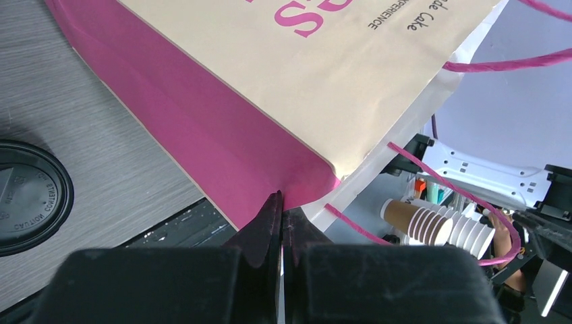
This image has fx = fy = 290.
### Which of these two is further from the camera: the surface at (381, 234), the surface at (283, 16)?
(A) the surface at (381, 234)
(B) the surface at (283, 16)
A

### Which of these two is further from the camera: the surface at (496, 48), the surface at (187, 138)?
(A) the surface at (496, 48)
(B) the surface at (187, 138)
A

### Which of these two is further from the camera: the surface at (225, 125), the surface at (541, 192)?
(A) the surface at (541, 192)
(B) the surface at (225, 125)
A

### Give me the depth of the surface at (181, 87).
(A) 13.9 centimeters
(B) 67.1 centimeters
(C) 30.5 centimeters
A

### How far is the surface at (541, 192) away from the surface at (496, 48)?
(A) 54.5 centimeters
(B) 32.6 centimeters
B

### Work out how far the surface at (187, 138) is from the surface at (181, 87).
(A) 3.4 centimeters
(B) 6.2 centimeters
A

